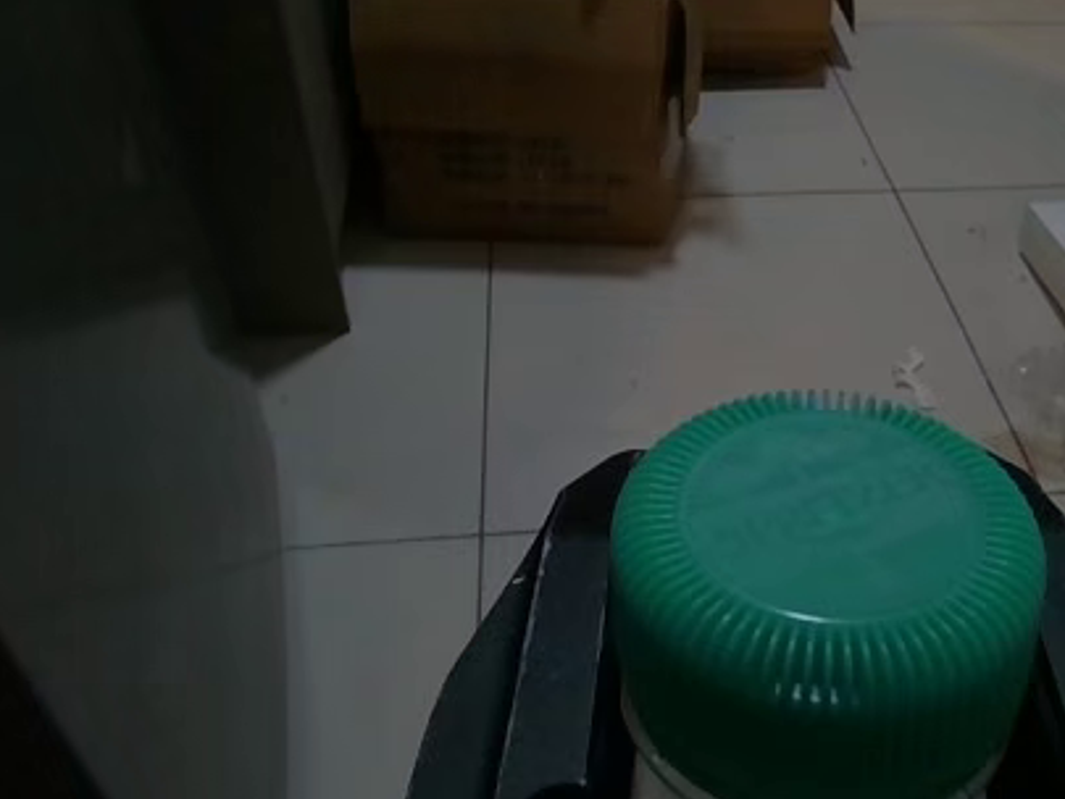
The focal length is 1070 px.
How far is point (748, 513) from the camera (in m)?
0.069
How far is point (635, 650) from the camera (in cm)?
6.6
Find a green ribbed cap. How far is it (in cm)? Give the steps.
Position in the image: (829, 561)
Endpoints: (614, 612), (1037, 612)
Size in the image = 1037 - 614 = 423 px
Actual size ~ 2.6 cm
Distance = focal length * actual size / size in the image = 1070 * 2.6 / 423 = 6.6 cm
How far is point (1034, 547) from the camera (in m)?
0.069
